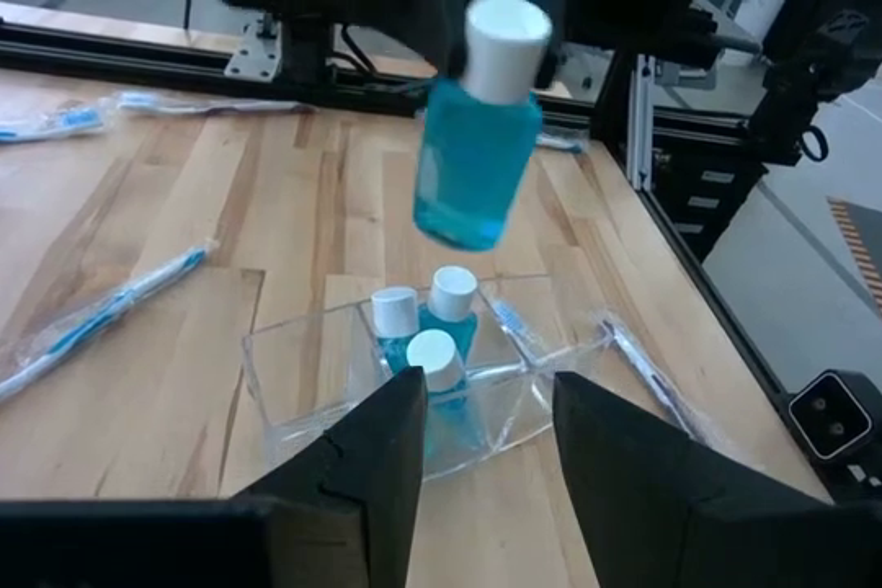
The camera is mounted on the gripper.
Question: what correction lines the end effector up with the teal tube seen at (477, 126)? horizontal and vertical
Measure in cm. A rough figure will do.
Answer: 0 centimeters to the left, then 5 centimeters up

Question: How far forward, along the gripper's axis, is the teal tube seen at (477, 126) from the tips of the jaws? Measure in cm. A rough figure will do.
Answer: roughly 7 centimeters

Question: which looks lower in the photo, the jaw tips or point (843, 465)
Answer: point (843, 465)

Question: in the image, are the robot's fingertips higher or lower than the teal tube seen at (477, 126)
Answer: lower

